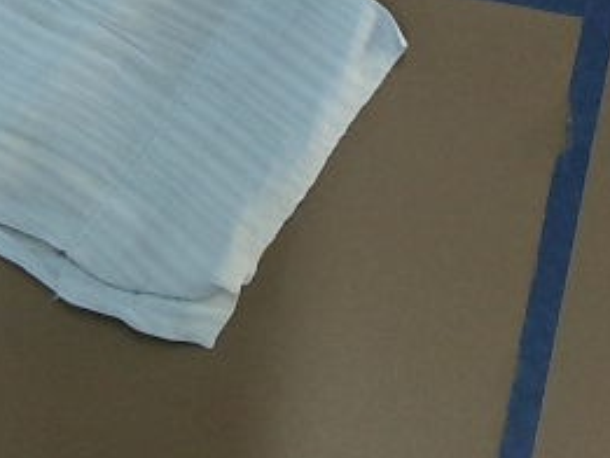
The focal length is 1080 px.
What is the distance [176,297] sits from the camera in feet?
1.053

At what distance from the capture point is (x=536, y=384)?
32.6 cm

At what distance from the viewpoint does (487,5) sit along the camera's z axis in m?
0.314

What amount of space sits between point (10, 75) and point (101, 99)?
1.09 inches

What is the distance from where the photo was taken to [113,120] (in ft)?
1.046

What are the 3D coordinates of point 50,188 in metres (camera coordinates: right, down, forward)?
(-0.075, -0.012, 0.320)

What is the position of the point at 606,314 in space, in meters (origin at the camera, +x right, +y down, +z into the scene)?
(0.089, 0.025, 0.323)

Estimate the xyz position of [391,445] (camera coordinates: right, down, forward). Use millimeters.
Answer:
(26, 63, 330)

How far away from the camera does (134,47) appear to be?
1.038ft

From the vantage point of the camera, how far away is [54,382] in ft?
1.089

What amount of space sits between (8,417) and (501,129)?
0.170 meters

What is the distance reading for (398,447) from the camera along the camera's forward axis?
0.330m

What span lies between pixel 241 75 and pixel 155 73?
26 mm

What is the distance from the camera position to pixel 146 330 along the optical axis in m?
0.324

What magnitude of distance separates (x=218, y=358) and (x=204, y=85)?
82 millimetres

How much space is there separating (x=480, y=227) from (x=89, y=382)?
125 millimetres

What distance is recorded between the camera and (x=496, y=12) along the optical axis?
12.36 inches

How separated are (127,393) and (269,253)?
0.060 m
